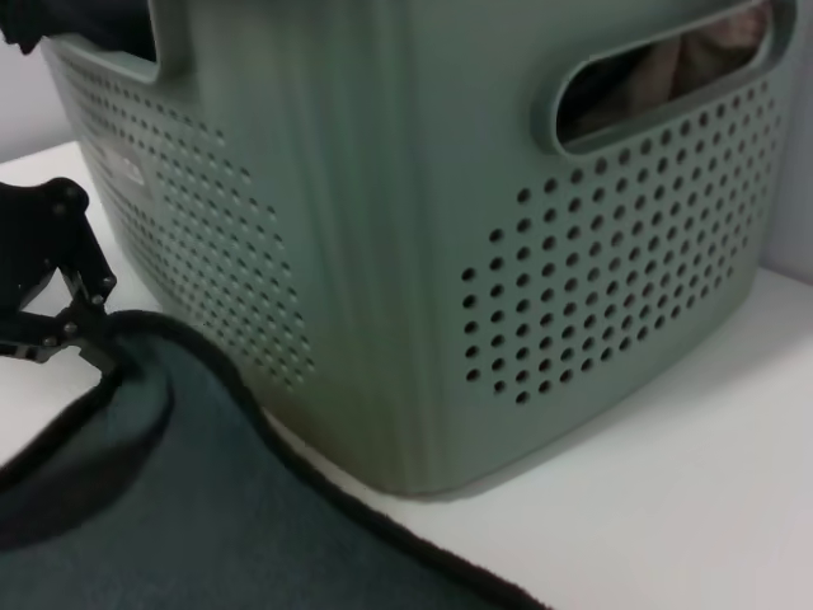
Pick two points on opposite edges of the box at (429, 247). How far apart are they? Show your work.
True size ≈ 34.0 cm
Edge pixels: (122, 247), (759, 247)
Size in the image = 759 - 122 = 637 px
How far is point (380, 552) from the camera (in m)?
0.27
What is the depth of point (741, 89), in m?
0.28
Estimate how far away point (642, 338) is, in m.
0.32
